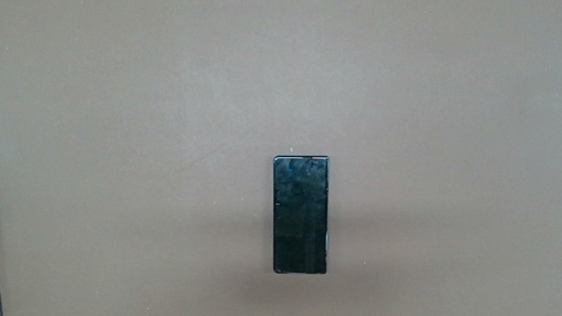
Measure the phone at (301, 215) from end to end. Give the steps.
Physical size ≈ 15.5 cm
Endpoints: (301, 156), (301, 272)
Size in pixels = 272 - 156 = 116 px
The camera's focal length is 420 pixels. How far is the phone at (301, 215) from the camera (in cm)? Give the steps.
Distance = focal length × physical size / size in pixels = 420 × 15.5 / 116 = 56.1 cm
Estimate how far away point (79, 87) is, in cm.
53.9
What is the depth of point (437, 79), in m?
0.537
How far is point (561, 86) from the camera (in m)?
0.537
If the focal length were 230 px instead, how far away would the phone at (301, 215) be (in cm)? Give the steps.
Distance = focal length × physical size / size in pixels = 230 × 15.5 / 116 = 30.7 cm
